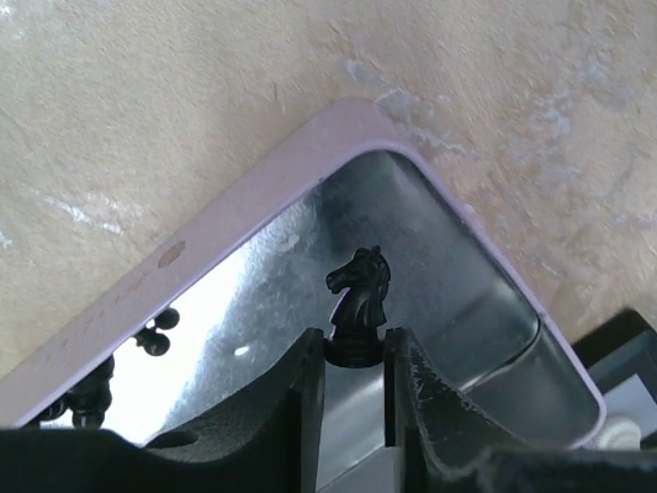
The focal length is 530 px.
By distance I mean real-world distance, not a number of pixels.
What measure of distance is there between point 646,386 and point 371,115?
14.5 centimetres

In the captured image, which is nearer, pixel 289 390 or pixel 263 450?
pixel 263 450

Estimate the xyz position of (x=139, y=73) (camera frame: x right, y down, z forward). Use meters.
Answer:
(-0.050, -0.046, 0.149)

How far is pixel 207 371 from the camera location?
18.8 centimetres

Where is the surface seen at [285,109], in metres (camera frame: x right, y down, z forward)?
(-0.012, -0.039, 0.154)

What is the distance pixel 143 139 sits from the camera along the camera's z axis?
156 mm

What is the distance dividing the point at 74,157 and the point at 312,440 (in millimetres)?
110

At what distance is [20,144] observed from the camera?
155 mm

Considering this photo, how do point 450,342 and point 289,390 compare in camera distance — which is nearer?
point 289,390

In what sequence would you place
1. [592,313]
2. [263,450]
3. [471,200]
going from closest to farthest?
[263,450]
[471,200]
[592,313]

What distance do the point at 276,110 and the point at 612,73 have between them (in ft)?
0.338

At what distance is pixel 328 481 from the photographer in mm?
204

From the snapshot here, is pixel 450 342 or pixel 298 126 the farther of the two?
pixel 450 342

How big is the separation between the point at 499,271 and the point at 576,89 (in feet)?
0.208

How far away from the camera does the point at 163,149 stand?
0.157 meters

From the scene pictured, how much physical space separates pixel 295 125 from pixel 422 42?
0.142 feet

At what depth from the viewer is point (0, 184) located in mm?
159

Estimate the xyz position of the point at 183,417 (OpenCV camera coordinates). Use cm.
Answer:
(-5.1, 6.1, 19.6)

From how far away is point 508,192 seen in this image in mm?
168

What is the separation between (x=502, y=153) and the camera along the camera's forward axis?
0.535 feet

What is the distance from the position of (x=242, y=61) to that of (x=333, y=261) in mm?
66

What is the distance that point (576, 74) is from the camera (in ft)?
0.505

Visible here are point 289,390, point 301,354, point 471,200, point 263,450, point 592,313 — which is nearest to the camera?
point 263,450
